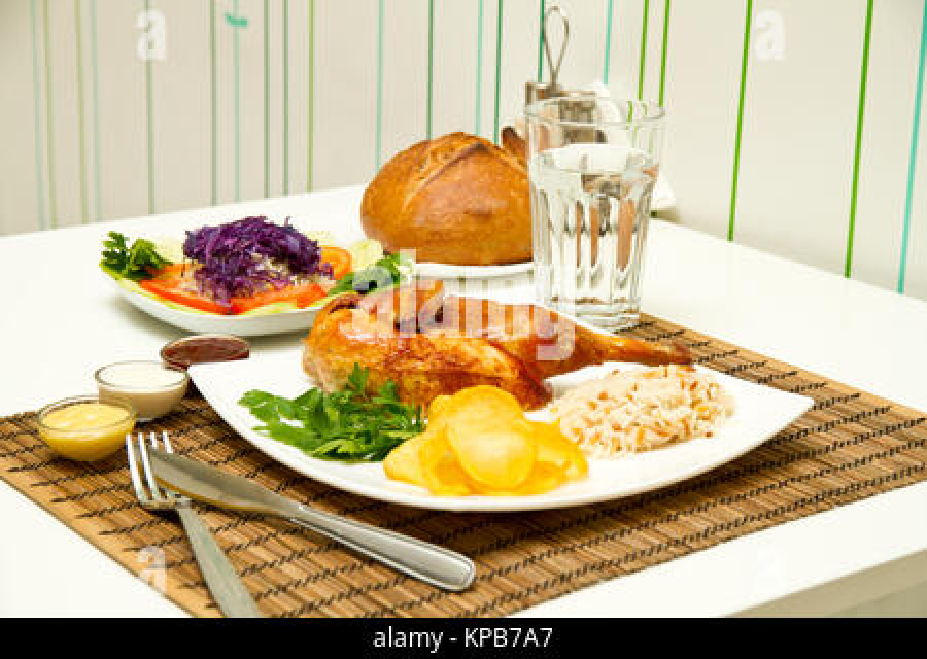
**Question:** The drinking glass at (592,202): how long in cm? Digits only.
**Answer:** 13.5

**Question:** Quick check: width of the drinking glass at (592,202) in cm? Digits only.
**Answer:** 7.0

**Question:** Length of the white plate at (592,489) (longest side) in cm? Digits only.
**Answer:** 27.3

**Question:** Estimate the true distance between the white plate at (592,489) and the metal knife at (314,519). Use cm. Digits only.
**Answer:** 12.7

